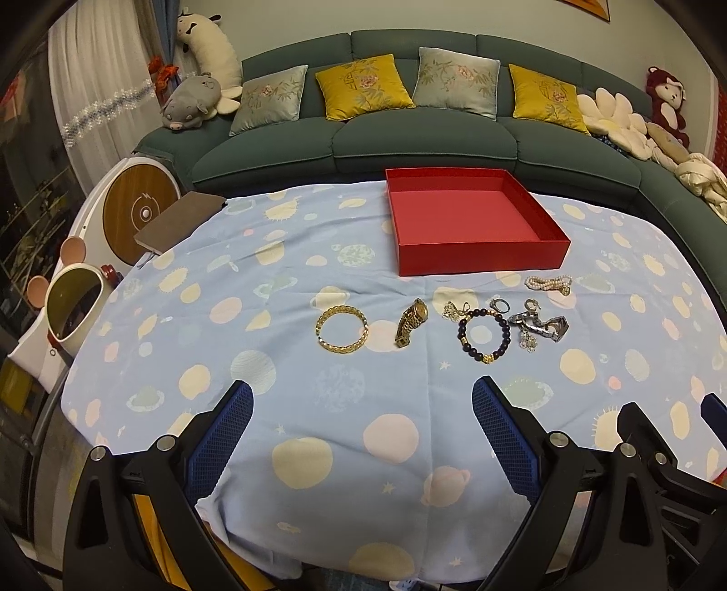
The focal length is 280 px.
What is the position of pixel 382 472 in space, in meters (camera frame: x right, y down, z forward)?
(0.014, 0.135, 0.201)

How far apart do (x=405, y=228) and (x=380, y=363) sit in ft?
0.76

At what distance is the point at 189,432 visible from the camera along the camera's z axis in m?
0.07

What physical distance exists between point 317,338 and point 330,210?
0.911ft

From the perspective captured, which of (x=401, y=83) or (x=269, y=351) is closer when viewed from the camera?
(x=269, y=351)

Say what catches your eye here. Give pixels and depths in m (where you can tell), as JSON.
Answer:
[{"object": "gold watch", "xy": [411, 322], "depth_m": 0.299}, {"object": "pearl strand", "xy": [548, 282]}, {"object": "white bin", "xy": [73, 304]}, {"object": "empty red box", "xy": [472, 237]}, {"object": "green sofa", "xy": [422, 141], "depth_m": 0.877}, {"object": "dark bead bracelet", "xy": [482, 334]}]

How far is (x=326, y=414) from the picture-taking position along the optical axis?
240 millimetres

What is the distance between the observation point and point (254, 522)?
0.17 metres

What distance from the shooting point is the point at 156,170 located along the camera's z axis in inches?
34.41

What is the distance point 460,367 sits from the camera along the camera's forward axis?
258mm

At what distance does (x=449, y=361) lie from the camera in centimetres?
26.4

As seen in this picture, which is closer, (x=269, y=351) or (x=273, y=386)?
(x=273, y=386)

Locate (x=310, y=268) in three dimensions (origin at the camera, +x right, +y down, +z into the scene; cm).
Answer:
(-7.4, -5.0, 37.4)

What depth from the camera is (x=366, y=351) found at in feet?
0.92

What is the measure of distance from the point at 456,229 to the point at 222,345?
364mm

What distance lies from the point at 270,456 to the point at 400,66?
5.432 feet

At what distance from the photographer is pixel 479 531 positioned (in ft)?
0.50

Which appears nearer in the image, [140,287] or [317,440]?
[317,440]
